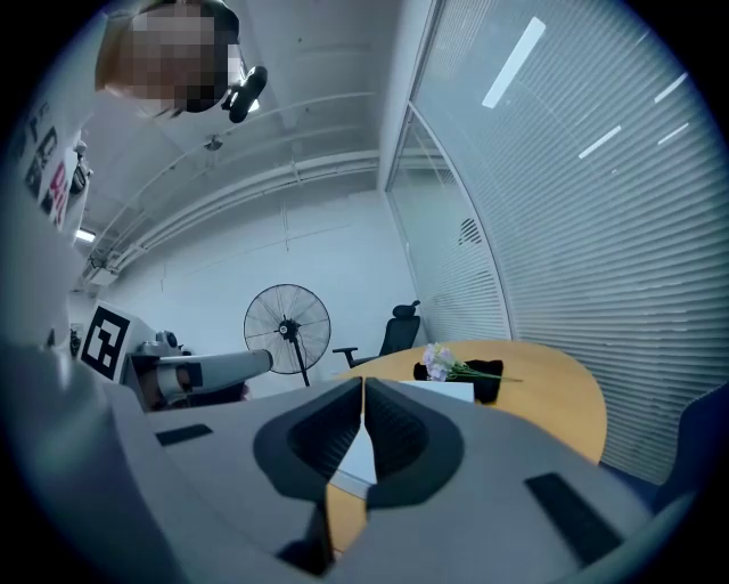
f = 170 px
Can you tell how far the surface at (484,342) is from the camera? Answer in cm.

approx. 76 centimetres

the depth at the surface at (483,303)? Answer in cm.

approx. 85 centimetres

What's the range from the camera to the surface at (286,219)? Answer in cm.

approx. 207 centimetres

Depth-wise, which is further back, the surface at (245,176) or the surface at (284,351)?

the surface at (245,176)

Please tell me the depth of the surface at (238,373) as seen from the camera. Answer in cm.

approx. 12 centimetres

